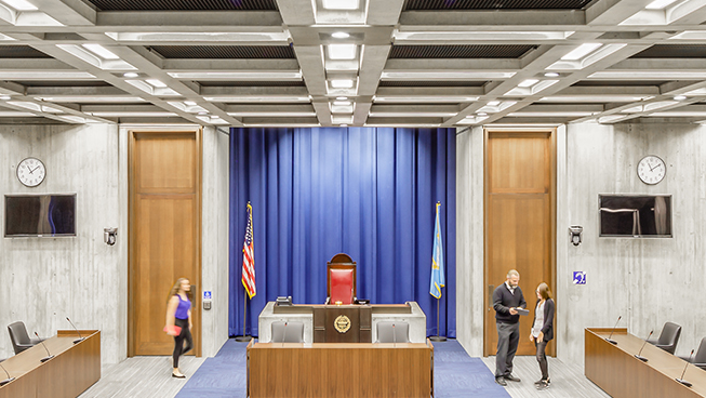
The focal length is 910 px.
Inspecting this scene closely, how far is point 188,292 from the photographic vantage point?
13684 millimetres

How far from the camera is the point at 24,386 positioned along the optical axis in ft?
32.8

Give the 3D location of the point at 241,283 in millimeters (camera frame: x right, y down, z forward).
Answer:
(-2305, 1782, 18673)

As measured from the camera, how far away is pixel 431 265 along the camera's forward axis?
17534mm

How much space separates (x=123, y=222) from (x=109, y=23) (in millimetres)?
8783

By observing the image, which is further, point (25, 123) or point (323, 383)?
point (25, 123)

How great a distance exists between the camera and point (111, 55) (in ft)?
26.0

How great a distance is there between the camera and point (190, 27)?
658 cm

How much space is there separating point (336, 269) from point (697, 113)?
7287mm

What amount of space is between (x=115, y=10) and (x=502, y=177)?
10.1 meters

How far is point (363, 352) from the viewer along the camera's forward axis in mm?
11623

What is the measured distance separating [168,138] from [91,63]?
7.50m

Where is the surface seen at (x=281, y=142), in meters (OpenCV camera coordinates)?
(-1.43, -1.09, 18.44)

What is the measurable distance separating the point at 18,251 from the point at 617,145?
33.2 feet

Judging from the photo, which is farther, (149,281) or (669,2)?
(149,281)

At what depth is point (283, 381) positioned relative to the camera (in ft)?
38.2

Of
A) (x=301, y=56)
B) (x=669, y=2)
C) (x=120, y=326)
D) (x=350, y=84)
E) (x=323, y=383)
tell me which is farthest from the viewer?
(x=120, y=326)

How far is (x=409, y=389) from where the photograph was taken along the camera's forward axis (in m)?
11.7

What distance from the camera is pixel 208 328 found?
15740mm

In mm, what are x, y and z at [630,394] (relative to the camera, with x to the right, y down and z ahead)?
(3537, 2496, 11403)

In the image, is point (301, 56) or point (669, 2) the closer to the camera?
point (669, 2)

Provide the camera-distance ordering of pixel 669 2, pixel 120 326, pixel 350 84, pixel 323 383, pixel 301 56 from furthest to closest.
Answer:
1. pixel 120 326
2. pixel 323 383
3. pixel 350 84
4. pixel 301 56
5. pixel 669 2

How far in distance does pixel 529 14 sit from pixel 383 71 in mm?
2584
